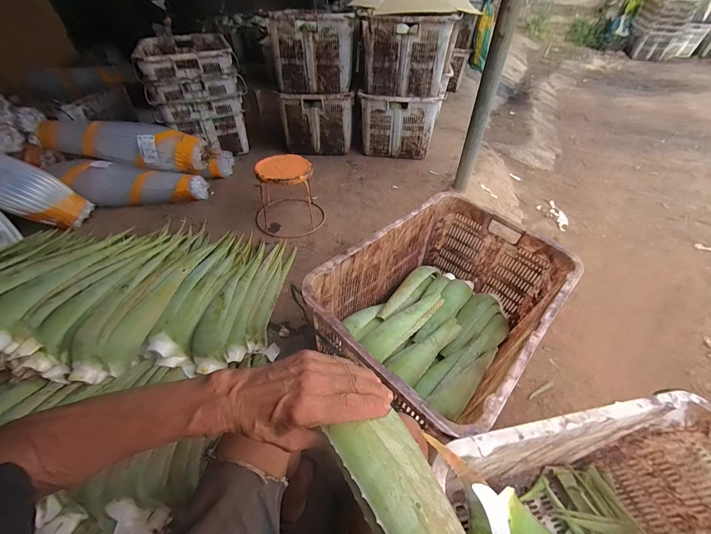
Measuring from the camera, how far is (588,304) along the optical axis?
4.083ft

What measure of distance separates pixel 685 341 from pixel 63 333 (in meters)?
1.97

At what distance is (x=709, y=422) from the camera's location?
601mm

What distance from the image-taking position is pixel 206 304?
875 mm

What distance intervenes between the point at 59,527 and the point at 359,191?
134.8 centimetres

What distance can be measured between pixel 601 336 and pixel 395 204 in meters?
0.95

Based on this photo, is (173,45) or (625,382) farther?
(173,45)

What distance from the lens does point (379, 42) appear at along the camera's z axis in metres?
1.33

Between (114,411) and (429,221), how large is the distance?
2.933 feet

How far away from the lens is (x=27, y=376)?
0.63m

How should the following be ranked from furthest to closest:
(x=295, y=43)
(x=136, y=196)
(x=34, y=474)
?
(x=295, y=43) > (x=136, y=196) > (x=34, y=474)

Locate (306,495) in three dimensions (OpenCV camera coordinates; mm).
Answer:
(-104, 491, 662)

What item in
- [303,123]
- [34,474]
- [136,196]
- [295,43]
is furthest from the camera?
[303,123]

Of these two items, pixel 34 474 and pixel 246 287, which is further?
pixel 246 287

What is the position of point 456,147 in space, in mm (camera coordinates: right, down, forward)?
(594, -703, 1810)

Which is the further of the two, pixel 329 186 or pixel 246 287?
pixel 329 186

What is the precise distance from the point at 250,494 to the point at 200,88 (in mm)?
1514

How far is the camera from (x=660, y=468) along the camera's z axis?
672mm

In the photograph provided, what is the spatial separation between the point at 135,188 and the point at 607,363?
70.81 inches

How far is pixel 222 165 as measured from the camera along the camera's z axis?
139.2 cm

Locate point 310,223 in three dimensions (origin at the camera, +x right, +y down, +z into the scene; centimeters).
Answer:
(-18.2, -17.8, 127.1)

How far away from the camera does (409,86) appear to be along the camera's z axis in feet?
4.75

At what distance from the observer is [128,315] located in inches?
29.19
